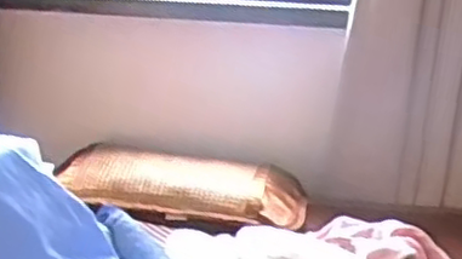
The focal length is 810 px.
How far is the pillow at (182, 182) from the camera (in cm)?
135.1
